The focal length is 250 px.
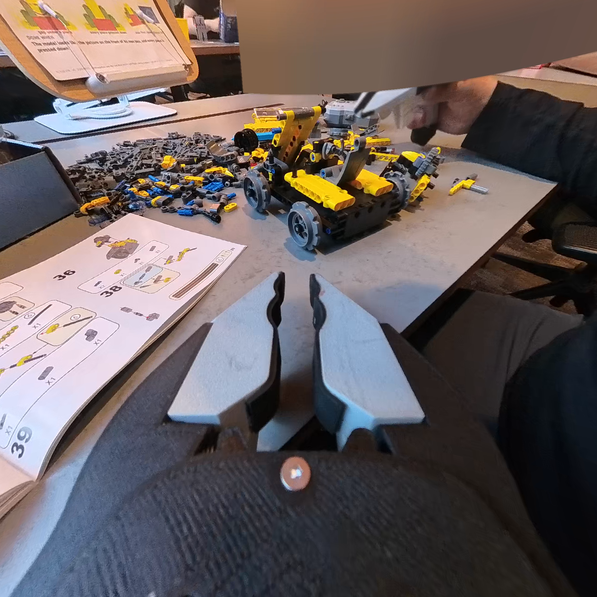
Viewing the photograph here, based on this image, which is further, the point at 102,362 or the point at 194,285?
the point at 194,285

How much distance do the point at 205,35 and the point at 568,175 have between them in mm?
2372

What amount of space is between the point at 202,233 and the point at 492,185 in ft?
1.176

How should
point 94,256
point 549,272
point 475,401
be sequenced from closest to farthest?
point 94,256 < point 475,401 < point 549,272

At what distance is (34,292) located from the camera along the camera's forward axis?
0.168m

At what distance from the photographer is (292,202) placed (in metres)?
0.233

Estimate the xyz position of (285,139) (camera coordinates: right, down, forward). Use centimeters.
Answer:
(-1.3, -16.1, 25.3)

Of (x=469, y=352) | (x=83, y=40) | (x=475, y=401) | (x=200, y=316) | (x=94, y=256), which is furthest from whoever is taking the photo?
(x=83, y=40)

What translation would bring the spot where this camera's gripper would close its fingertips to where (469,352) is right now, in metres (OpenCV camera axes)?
(0.181, 0.072, 0.113)

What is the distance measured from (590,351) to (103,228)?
400 millimetres

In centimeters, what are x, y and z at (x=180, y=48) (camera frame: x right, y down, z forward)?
(-23.6, -50.0, 50.1)

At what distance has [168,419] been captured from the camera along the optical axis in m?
0.063

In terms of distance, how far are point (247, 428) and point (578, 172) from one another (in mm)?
470

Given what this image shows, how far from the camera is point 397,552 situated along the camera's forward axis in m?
0.040

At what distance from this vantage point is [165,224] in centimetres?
24.1

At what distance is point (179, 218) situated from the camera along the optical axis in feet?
0.839

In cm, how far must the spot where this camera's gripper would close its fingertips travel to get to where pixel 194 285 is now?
8.3

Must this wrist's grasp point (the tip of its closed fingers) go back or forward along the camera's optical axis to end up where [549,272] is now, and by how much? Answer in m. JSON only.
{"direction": "forward", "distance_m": 0.843}

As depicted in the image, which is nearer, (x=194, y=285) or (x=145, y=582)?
(x=145, y=582)

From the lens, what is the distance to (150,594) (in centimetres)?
3.7

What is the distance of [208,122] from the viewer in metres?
0.503

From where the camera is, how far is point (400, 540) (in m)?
0.042

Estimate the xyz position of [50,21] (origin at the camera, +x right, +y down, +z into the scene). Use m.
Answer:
(-0.337, -0.377, 0.341)

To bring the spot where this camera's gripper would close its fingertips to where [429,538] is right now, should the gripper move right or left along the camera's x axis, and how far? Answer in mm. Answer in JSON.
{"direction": "right", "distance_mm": 22}

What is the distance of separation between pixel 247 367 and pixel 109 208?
10.82 inches

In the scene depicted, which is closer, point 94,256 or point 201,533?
point 201,533

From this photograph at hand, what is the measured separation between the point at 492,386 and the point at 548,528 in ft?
0.374
